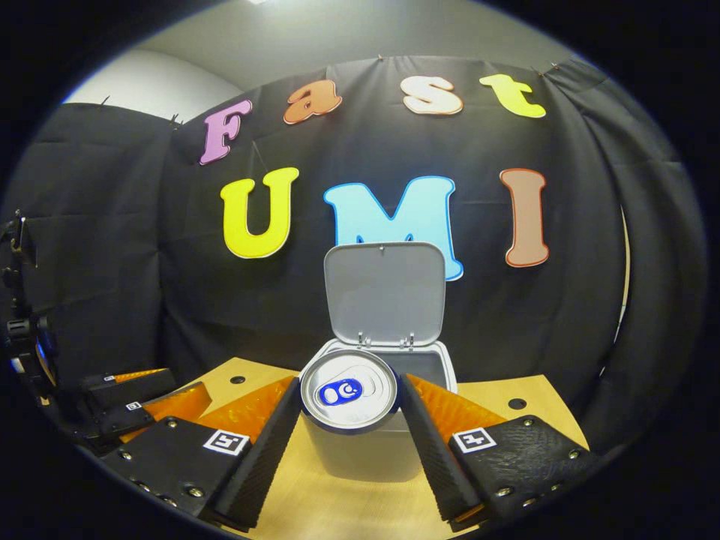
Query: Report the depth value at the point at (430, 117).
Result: Looks like 515 millimeters.
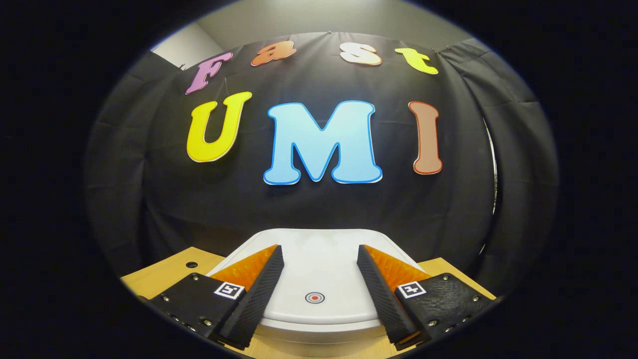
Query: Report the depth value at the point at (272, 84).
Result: Looks like 441 millimeters.
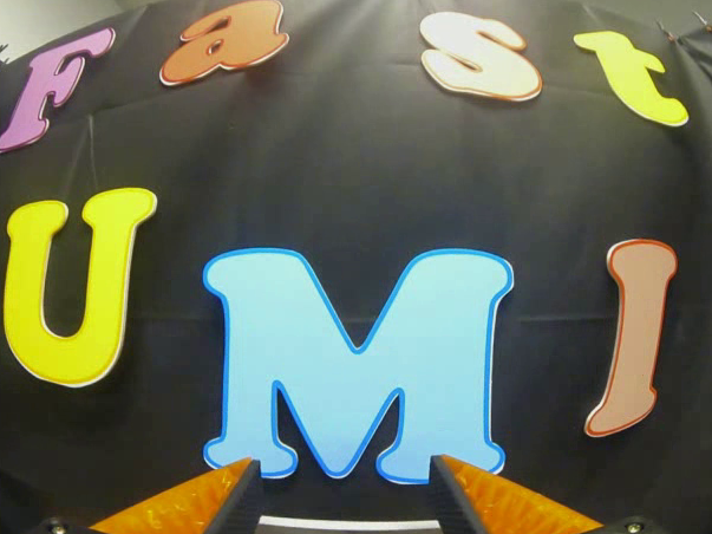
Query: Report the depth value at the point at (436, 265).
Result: Looks like 380 millimeters.
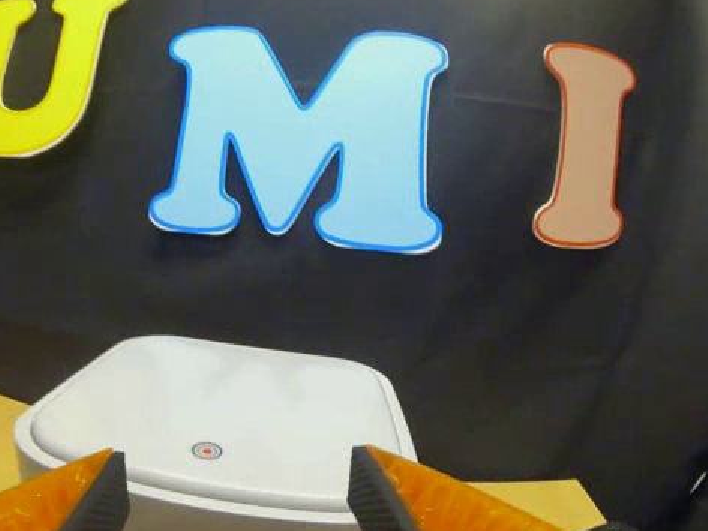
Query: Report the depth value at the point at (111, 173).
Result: Looks like 520 millimeters.
